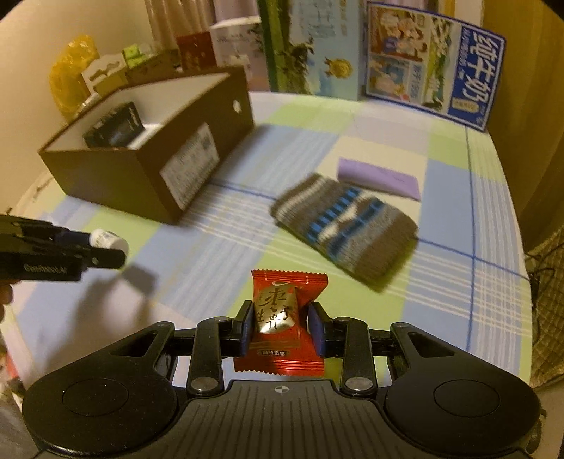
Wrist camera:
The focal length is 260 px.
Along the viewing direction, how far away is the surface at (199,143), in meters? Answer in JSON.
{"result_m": 0.306}
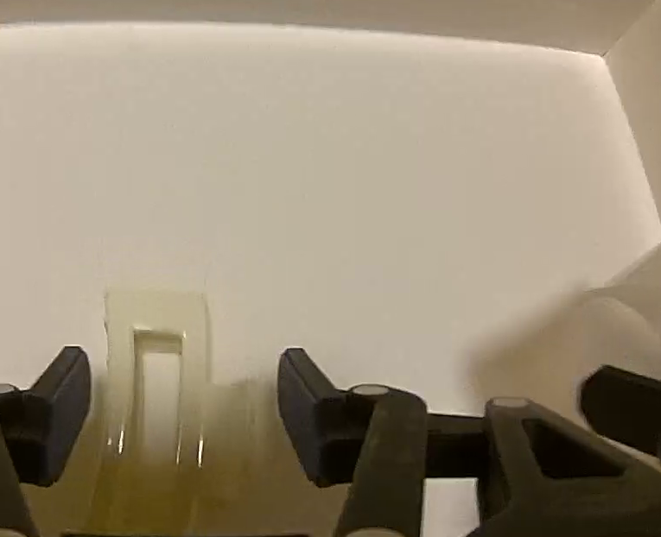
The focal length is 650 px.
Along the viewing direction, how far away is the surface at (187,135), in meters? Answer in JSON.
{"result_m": 0.235}
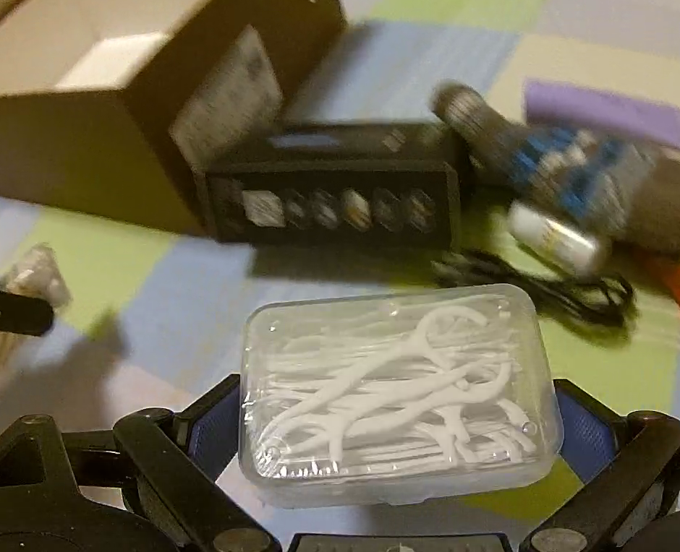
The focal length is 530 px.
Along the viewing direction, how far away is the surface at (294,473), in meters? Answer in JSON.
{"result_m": 0.112}
